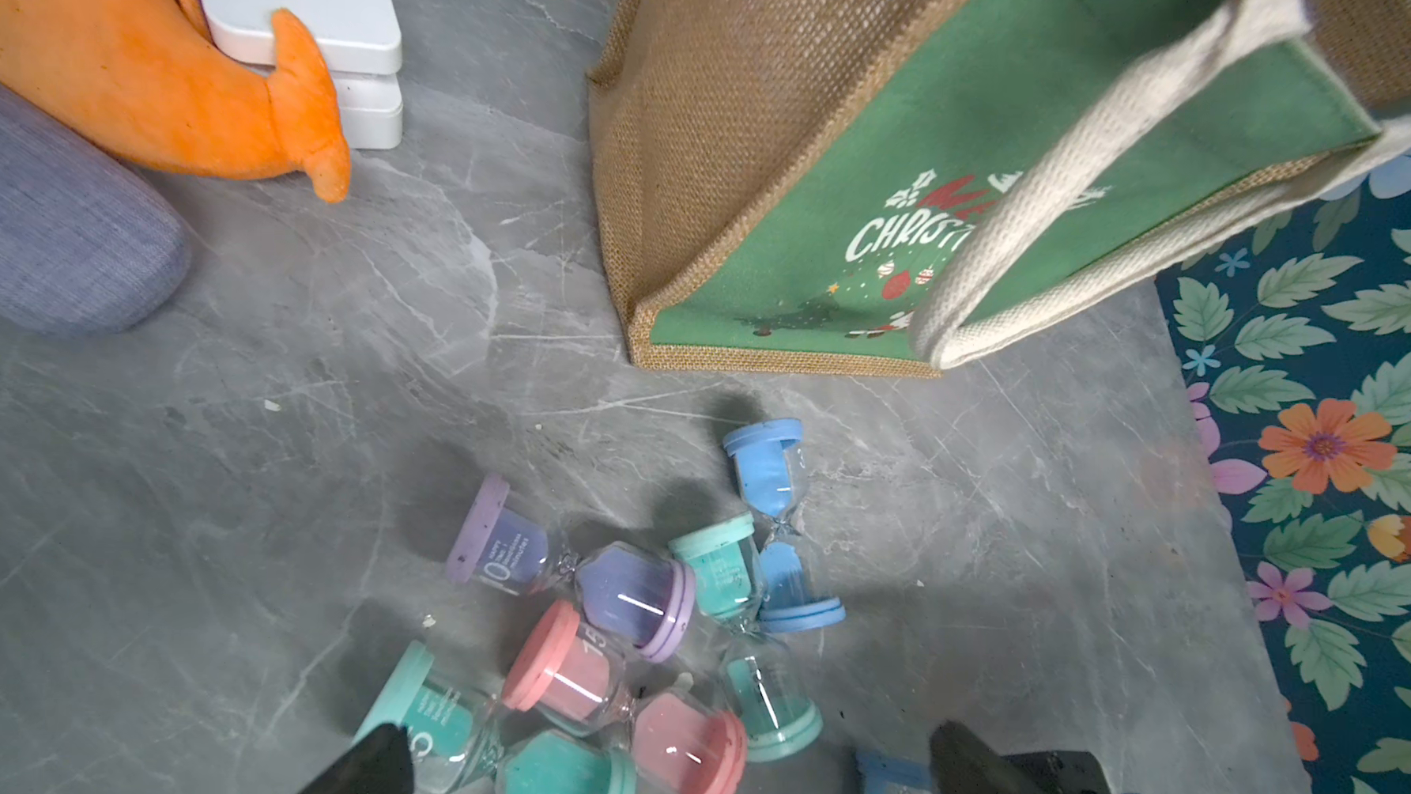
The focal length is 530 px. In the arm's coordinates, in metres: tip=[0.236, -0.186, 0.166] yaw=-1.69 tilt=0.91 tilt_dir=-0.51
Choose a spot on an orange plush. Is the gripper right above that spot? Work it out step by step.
Orange plush: pixel (96, 41)
Where the gripper would land: (538, 699)
Offset right in the picture ≈ -0.167 m
Offset up in the picture ≈ 0.192 m
Picture right, in the arm's axes = (cos(yaw), sin(yaw)) = (cos(-1.69), sin(-1.69)) = (-0.119, -0.993)
Picture up, in the arm's axes = (-sin(yaw), cos(yaw)) = (0.993, -0.119)
Move = offset right × picture right + offset up × picture up = -0.167 × (-0.119, -0.993) + 0.192 × (0.993, -0.119) = (0.211, 0.143) m
Goal = tip + move = (0.236, -0.186) + (0.211, 0.143) = (0.447, -0.043) m
Length of the move = √(0.211² + 0.143²) = 0.255 m
Lined up (within 0.02 m)? 0.255 ≥ 0.02, so no
